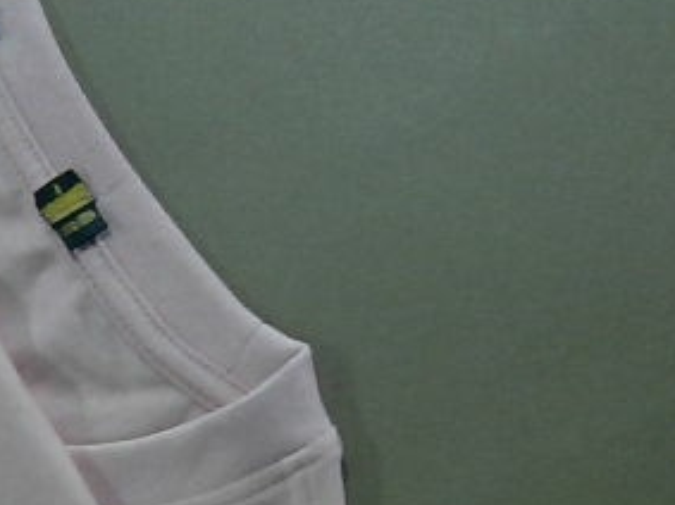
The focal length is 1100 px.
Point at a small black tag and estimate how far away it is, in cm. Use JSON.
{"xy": [63, 198], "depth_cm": 25.4}
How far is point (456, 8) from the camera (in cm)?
24.5
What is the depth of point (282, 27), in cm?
25.1
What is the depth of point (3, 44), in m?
0.259
